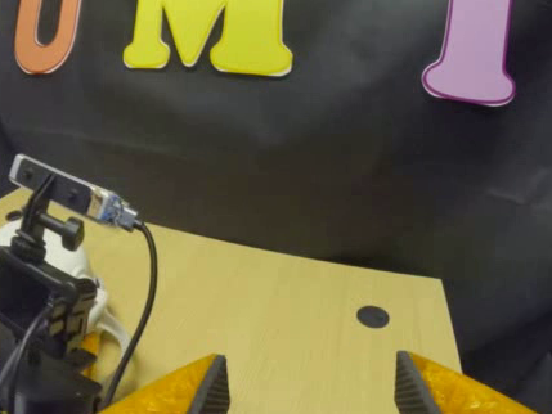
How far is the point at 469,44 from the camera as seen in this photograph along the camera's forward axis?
626 mm

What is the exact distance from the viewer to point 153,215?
92.0 centimetres

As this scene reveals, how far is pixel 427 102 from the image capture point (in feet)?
2.27

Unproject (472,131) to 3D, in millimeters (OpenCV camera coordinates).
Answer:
(353, -159, 696)

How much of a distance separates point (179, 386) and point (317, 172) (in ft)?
2.25

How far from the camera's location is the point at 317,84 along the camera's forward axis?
2.338ft

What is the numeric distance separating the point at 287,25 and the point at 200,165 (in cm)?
35.3

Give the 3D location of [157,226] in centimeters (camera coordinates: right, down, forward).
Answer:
(-26.5, 4.8, 92.3)

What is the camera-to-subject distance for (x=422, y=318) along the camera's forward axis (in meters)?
0.70

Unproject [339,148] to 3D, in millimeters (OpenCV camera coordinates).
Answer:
(114, -123, 757)

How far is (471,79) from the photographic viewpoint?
0.65m

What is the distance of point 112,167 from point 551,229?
0.95 metres

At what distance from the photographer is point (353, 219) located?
81.2 cm

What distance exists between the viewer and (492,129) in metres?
0.69

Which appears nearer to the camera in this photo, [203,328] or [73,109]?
[203,328]

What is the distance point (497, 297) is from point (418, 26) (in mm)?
645

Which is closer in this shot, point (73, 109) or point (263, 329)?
point (263, 329)

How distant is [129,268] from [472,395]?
2.439ft

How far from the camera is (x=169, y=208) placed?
90.3 centimetres

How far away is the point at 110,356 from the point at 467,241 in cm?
68.4
